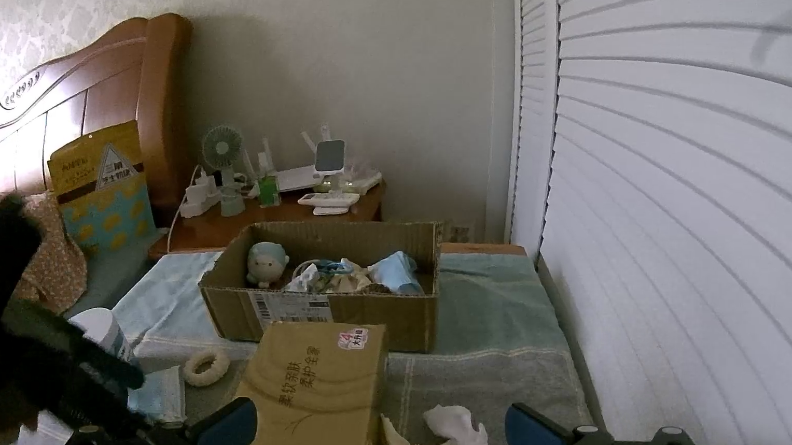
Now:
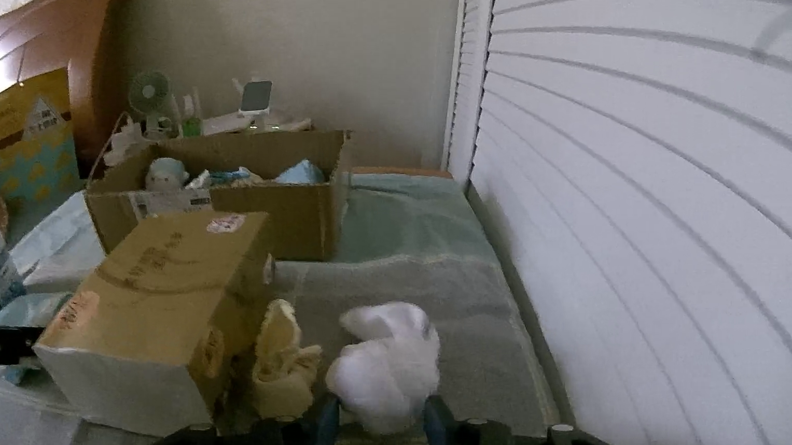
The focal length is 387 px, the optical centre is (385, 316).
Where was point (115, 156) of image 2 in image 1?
[191, 207]
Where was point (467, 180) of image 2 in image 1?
[537, 252]
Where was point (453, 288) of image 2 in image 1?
[534, 381]
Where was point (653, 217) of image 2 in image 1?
[690, 354]
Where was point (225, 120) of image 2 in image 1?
[299, 175]
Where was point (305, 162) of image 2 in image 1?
[400, 254]
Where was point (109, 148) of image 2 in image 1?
[185, 201]
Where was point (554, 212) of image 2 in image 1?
[617, 317]
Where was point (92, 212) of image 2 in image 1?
[207, 300]
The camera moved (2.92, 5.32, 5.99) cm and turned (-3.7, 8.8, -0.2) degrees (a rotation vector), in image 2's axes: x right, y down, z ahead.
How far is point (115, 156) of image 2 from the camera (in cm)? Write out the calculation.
Match in image 1: (191, 207)
Lens distortion: too large to triangulate
Depth by eye ~ 67.9 cm
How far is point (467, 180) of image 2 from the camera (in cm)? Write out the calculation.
Match in image 1: (537, 252)
Lens distortion: too large to triangulate
Depth by eye ~ 48.1 cm
